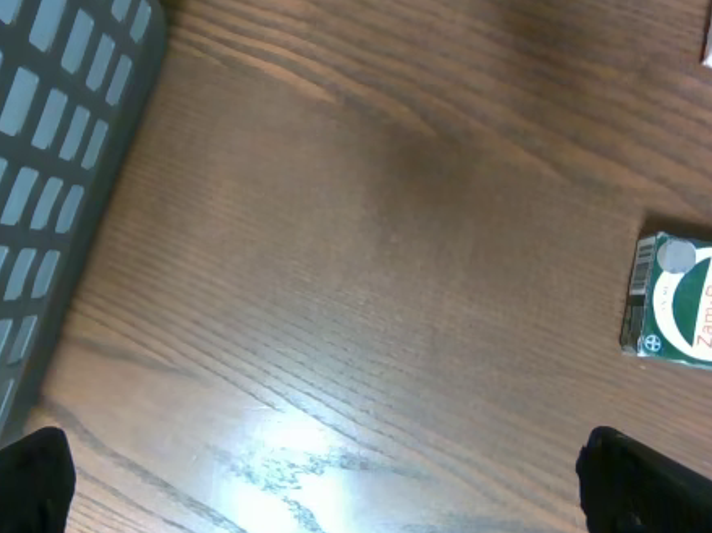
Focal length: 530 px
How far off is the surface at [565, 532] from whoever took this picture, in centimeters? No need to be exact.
29
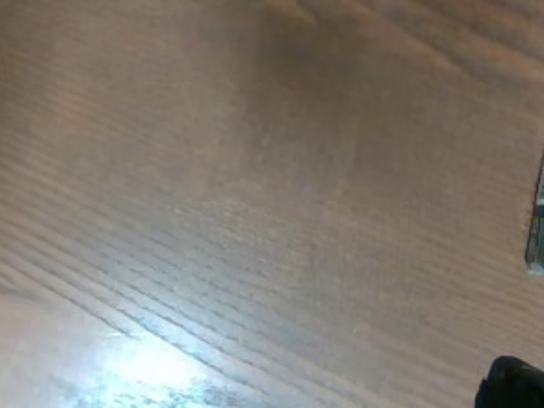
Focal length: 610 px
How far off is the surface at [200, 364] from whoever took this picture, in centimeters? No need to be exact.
30
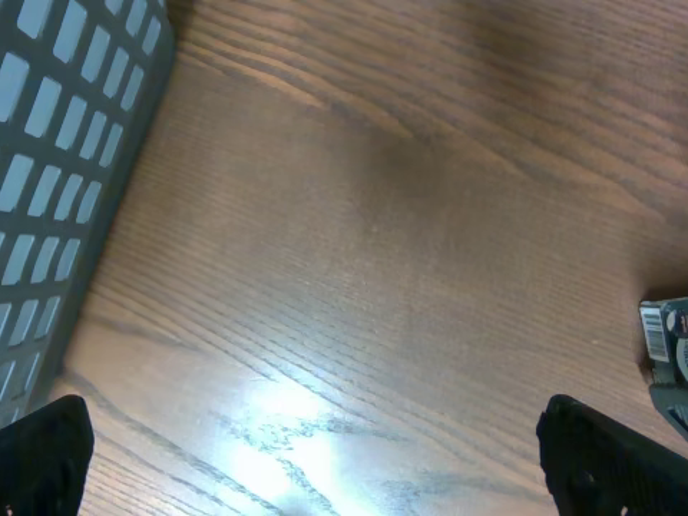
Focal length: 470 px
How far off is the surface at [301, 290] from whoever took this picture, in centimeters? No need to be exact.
31
